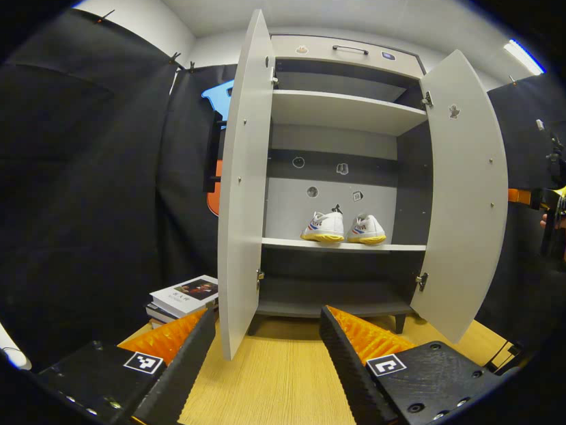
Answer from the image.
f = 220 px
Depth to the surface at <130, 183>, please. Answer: About 70.5 cm.
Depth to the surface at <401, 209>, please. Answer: About 68.2 cm.
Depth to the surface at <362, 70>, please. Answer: About 49.2 cm.
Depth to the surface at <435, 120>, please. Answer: About 42.1 cm.
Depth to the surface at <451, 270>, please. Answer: About 34.5 cm.
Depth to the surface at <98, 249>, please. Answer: About 57.3 cm.
